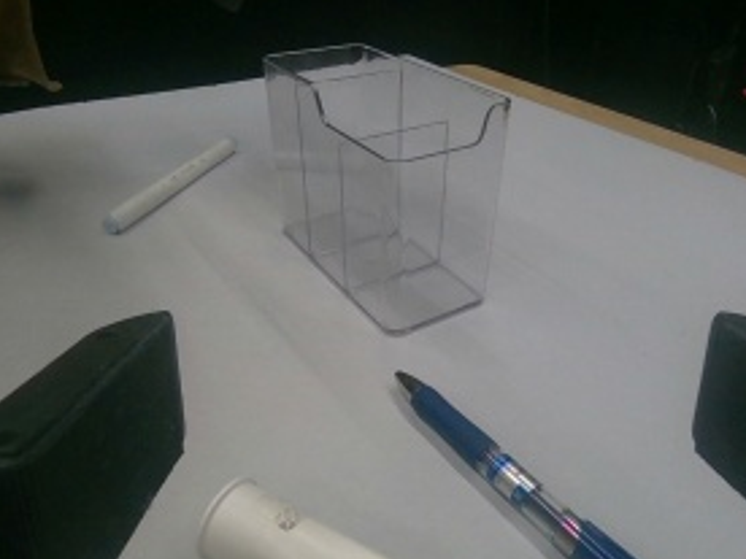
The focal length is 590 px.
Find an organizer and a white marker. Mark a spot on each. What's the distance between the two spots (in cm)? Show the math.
Organizer: at (382, 225), depth ≈ 24.3 cm
White marker: at (166, 187), depth ≈ 39.0 cm
Offset in the image plane ≈ 14.9 cm
Depth offset = 39.0 - 24.3 = 14.7 cm
Straight-line distance = √(offset in the image plane² + depth offset²) = √(14.9² + 14.7²) = 20.9 cm
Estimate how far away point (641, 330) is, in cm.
27.9
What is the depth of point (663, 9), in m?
1.404
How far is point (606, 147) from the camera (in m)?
0.476
